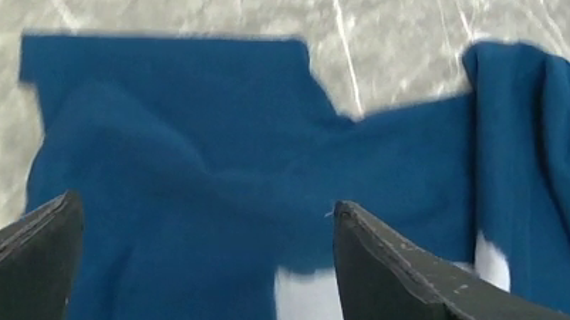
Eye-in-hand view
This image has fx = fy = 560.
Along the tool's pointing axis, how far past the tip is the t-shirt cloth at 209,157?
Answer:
0.131 meters
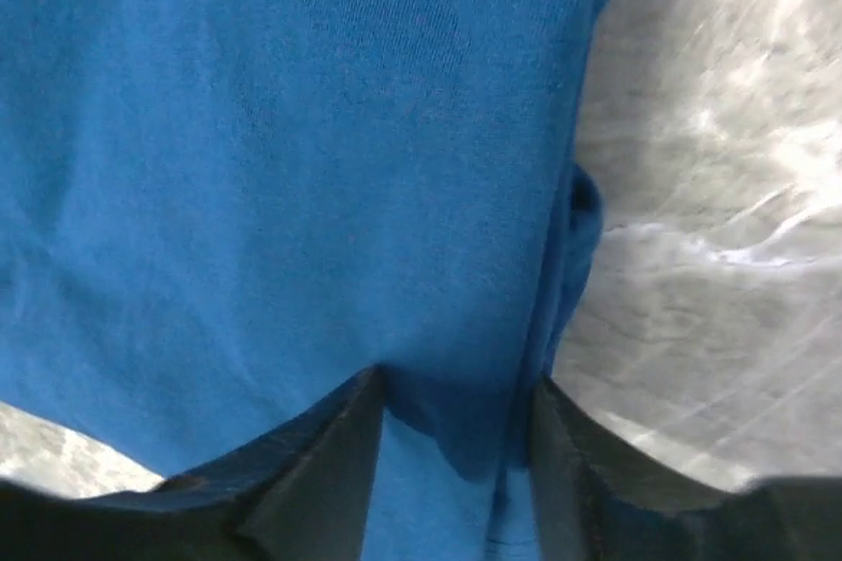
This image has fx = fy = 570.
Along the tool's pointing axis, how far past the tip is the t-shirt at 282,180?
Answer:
0.030 meters
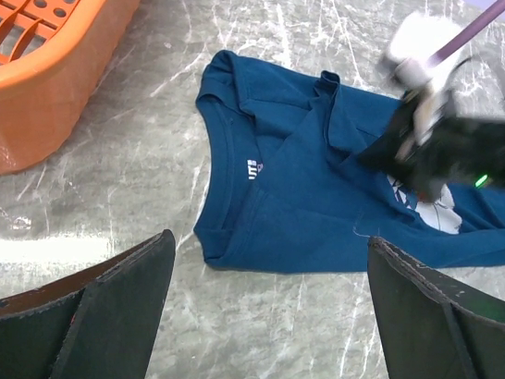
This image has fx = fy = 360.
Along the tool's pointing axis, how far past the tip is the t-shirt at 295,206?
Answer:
0.158 meters
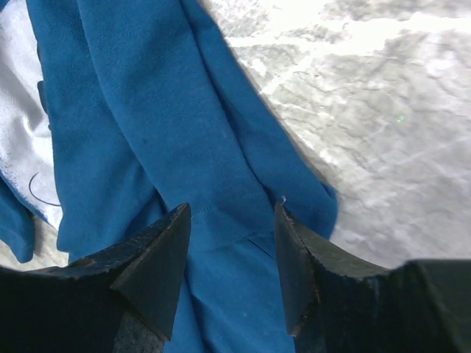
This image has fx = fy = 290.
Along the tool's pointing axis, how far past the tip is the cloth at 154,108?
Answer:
0.044 meters
